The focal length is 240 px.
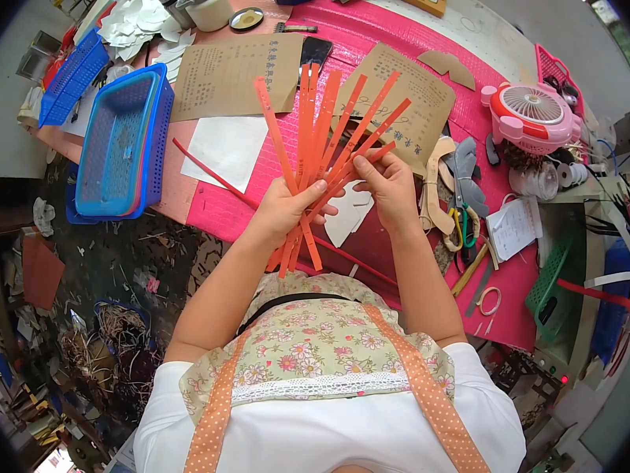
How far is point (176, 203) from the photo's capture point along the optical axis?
21.29 inches

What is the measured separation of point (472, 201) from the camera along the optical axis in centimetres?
48.0

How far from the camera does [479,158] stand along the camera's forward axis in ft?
1.713

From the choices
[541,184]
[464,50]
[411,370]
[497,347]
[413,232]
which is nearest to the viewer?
[411,370]

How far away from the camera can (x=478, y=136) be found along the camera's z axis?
0.512m

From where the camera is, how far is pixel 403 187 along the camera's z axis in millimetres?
285

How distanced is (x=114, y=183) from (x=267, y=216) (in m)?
0.560

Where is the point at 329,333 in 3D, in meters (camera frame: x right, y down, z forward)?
(0.016, 0.106, 0.250)

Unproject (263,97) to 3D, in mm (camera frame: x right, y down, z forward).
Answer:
(-68, -182, 276)

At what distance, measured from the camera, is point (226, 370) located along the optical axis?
7.81 inches

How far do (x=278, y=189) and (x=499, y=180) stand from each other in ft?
2.009

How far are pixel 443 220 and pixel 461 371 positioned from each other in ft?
1.148

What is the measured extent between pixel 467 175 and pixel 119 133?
0.949 metres

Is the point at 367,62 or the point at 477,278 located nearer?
the point at 367,62

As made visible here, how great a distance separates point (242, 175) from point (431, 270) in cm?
44.2

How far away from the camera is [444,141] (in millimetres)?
475

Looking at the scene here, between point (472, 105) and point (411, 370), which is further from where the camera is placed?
point (472, 105)

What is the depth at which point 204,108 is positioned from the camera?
50.3 centimetres

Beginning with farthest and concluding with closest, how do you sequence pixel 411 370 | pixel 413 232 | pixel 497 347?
pixel 497 347 > pixel 413 232 > pixel 411 370

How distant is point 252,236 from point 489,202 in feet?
2.023

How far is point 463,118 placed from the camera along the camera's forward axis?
0.506m

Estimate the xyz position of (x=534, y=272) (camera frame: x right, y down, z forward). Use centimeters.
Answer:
(71.1, 12.0, 53.3)

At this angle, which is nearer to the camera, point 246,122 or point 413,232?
point 413,232
